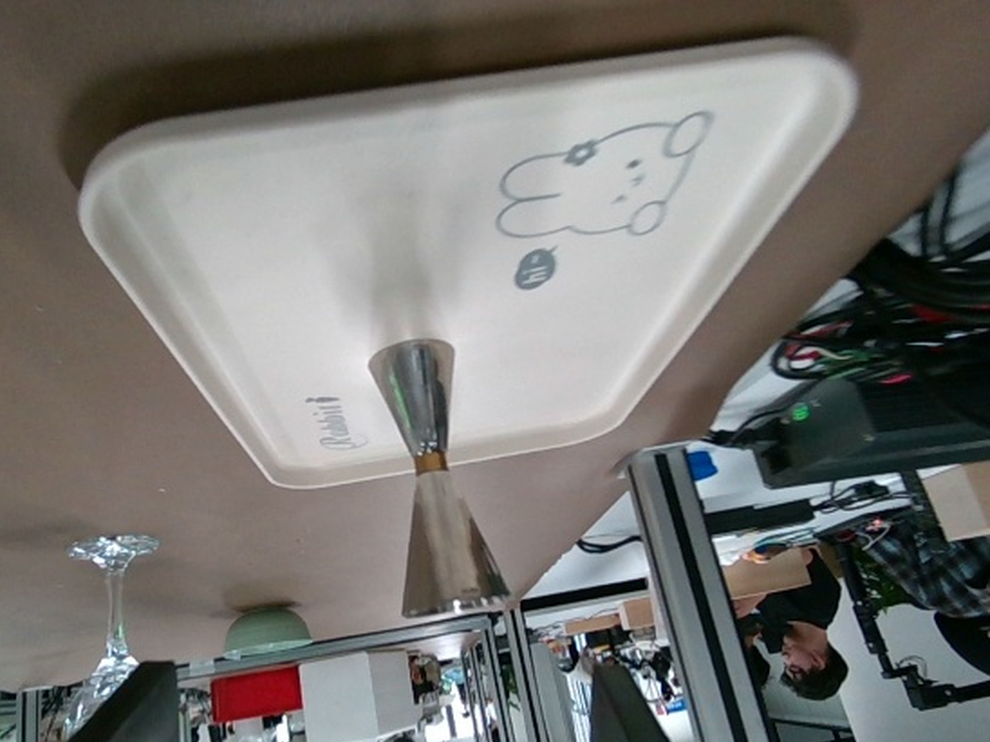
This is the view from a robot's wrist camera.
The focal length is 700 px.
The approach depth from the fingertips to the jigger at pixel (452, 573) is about 4.5 inches.
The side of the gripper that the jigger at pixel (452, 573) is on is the right.
